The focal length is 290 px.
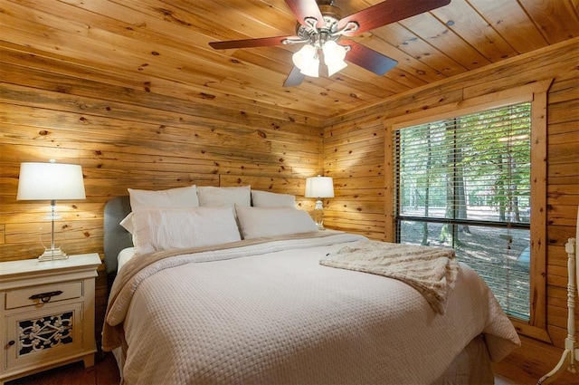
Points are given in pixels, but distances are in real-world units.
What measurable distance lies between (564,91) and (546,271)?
4.22 ft

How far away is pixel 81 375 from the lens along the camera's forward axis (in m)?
1.99

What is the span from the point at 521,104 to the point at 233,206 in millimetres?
2511

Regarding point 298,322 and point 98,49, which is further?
point 98,49

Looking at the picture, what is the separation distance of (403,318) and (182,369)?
2.72ft

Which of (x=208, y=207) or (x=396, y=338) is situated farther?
(x=208, y=207)

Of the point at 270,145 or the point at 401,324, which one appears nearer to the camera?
the point at 401,324

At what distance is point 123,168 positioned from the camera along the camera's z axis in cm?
260

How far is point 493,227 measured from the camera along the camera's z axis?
7.97ft

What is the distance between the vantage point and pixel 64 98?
7.70 ft

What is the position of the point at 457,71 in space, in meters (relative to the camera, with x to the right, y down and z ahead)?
(1.46, -1.05, 2.53)

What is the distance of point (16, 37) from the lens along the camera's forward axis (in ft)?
6.49

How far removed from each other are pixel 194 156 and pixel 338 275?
212 cm

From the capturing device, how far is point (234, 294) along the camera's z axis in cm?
116

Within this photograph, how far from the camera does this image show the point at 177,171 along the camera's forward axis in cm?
288

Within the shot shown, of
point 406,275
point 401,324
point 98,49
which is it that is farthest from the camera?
point 98,49

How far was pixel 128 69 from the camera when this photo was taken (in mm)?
2459

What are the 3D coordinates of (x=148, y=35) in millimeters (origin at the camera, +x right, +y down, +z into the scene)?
(-946, -1053, 1965)

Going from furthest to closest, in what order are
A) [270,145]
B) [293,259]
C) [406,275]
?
[270,145], [293,259], [406,275]

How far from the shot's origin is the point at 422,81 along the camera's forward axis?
2770 millimetres

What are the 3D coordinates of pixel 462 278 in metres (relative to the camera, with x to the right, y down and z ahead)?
(0.93, 0.46, 1.56)

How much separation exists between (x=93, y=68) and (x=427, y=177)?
3.15 m

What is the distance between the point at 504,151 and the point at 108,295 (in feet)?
11.3
